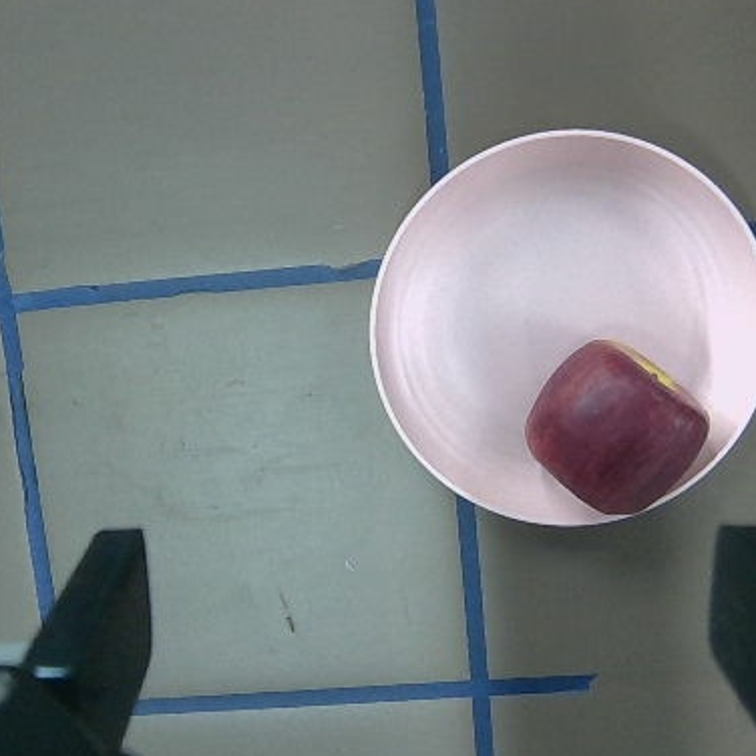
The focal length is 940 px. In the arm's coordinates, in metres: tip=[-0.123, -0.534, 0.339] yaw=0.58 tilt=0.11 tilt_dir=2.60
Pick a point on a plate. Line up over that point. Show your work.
Plate: pixel (503, 308)
Going straight down, the gripper lands at: (427, 332)
Offset right in the picture ≈ 0.039 m
Offset up in the picture ≈ 0.012 m
Picture right, in the arm's axes = (cos(yaw), sin(yaw)) = (cos(0.58), sin(0.58)) = (0.836, 0.548)
Picture up, in the arm's axes = (-sin(yaw), cos(yaw)) = (-0.548, 0.836)
Move = offset right × picture right + offset up × picture up = 0.039 × (0.836, 0.548) + 0.012 × (-0.548, 0.836) = (0.026, 0.031) m
Target = tip + move = (-0.123, -0.534) + (0.026, 0.031) = (-0.097, -0.503) m
Length of the move = √(0.026² + 0.031²) = 0.040 m
Already lined up (within 0.02 m)? 0.040 ≥ 0.02, so no
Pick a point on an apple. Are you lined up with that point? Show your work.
Apple: pixel (614, 429)
Going straight down, the gripper lands at: (427, 332)
Offset right in the picture ≈ 0.082 m
Offset up in the picture ≈ -0.036 m
Picture right, in the arm's axes = (cos(yaw), sin(yaw)) = (cos(0.58), sin(0.58)) = (0.836, 0.548)
Picture up, in the arm's axes = (-sin(yaw), cos(yaw)) = (-0.548, 0.836)
Move = offset right × picture right + offset up × picture up = 0.082 × (0.836, 0.548) + (-0.036) × (-0.548, 0.836) = (0.088, 0.015) m
Target = tip + move = (-0.123, -0.534) + (0.088, 0.015) = (-0.035, -0.519) m
Length of the move = √(0.088² + 0.015²) = 0.089 m
Lined up (within 0.02 m)? 0.089 ≥ 0.02, so no
